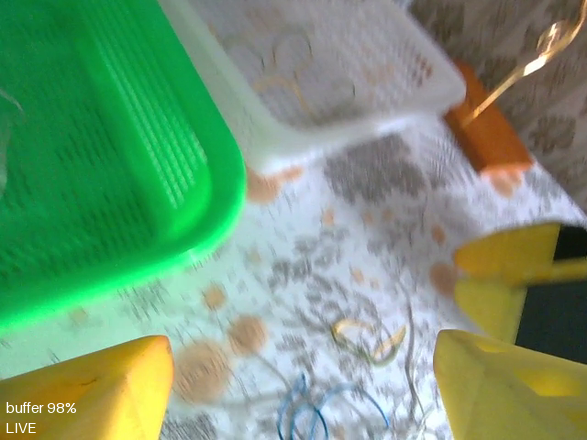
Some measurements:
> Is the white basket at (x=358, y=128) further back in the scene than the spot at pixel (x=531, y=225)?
yes
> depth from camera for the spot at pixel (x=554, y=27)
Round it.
I'd estimate 44 cm.
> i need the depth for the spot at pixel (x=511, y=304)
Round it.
Roughly 16 cm from the viewpoint.
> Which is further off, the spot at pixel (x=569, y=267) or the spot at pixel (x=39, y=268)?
The spot at pixel (x=39, y=268) is further away.
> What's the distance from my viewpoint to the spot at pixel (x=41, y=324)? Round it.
Roughly 22 cm from the viewpoint.
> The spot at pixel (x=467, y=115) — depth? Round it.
Looks like 53 cm.
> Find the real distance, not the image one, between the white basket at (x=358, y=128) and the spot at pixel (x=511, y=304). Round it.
Straight line: 16 cm.
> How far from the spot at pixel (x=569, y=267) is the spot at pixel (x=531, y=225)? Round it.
Roughly 8 cm.
